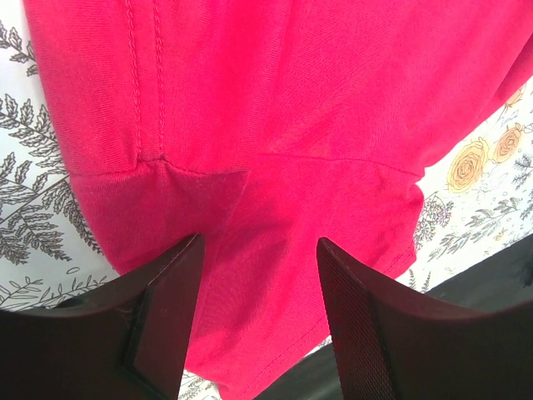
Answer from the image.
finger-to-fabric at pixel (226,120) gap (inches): 2.2
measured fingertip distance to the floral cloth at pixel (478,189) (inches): 7.5
